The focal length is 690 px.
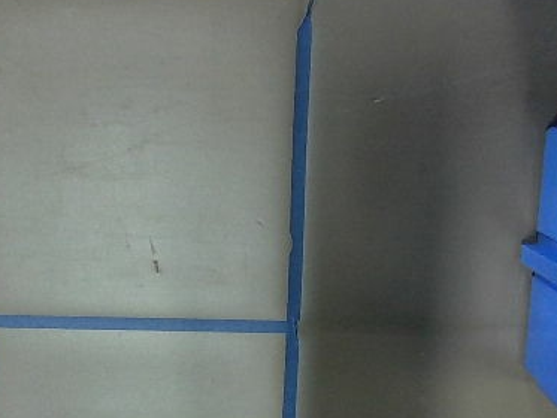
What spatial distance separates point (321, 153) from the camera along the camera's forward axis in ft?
1.60

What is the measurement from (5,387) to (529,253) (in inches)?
15.70

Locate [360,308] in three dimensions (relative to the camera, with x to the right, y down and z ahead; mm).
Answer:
(60, 73, 506)

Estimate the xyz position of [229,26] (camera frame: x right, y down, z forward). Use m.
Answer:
(-0.033, -0.122, 0.474)

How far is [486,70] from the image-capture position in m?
0.48

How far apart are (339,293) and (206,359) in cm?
11.1

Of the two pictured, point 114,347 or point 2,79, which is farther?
point 114,347

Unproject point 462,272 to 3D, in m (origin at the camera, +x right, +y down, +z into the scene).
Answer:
(0.132, 0.046, 0.502)

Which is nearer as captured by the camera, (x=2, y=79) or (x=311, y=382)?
(x=2, y=79)

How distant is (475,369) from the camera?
513mm

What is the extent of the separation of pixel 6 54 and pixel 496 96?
0.33 metres

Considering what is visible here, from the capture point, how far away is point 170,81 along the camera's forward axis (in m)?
0.48

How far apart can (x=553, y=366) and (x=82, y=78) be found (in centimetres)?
37.2

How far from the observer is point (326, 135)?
48.6 cm

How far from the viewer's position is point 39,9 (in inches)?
18.56

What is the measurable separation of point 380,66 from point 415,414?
257mm

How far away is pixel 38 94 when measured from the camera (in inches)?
18.90

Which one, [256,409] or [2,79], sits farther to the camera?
[256,409]

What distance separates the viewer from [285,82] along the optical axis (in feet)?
1.57

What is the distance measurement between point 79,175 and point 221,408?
0.668 ft

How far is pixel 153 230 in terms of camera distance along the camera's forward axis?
1.626 feet
